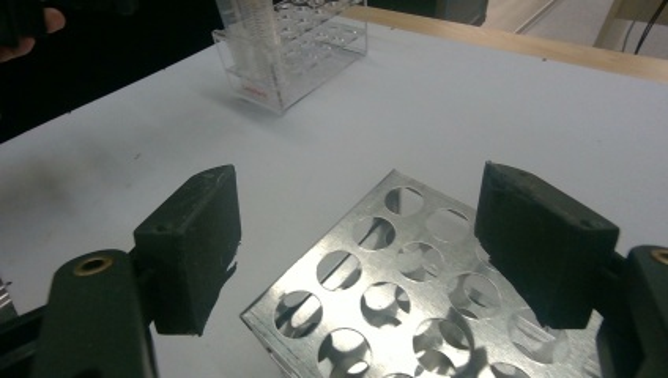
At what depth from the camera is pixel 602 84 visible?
0.334 metres

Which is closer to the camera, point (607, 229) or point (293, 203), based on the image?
point (607, 229)

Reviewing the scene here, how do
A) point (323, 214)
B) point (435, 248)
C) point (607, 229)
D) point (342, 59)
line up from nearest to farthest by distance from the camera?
point (607, 229), point (435, 248), point (323, 214), point (342, 59)

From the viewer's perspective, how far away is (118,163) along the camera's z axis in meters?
0.324

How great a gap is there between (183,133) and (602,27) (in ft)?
5.252

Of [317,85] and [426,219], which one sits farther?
[317,85]

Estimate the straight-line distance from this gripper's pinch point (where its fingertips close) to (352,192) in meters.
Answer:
0.157

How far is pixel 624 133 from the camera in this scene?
0.931 ft

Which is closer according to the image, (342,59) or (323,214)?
(323,214)

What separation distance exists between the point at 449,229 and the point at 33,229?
0.320 metres

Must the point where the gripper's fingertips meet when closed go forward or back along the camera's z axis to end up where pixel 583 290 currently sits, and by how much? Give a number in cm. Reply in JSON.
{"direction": "back", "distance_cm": 4.0}

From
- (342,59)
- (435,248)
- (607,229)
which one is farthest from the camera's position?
(342,59)

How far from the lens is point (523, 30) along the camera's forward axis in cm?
196.1

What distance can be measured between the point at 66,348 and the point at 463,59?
43.2cm

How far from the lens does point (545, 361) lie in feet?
0.357

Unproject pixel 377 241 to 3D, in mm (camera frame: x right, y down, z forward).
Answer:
(19, 23, 147)

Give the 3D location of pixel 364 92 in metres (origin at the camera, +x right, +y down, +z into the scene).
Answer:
(0.033, -0.104, 0.368)

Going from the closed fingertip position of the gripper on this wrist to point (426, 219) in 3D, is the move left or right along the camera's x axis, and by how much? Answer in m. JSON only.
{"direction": "right", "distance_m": 0.032}

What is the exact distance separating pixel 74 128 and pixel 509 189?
0.441 meters

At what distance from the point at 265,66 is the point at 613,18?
1.501 m

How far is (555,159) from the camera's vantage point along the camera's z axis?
0.271 meters

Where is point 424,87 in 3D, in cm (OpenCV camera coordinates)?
(9.7, -10.8, 36.3)

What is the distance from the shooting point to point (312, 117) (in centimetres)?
34.5

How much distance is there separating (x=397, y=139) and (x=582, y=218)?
24.3 cm

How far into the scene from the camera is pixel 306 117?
34.6cm

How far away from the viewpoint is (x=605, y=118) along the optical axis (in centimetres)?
29.9

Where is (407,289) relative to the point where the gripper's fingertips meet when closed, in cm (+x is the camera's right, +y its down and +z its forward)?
(1.9, 3.2, 1.9)
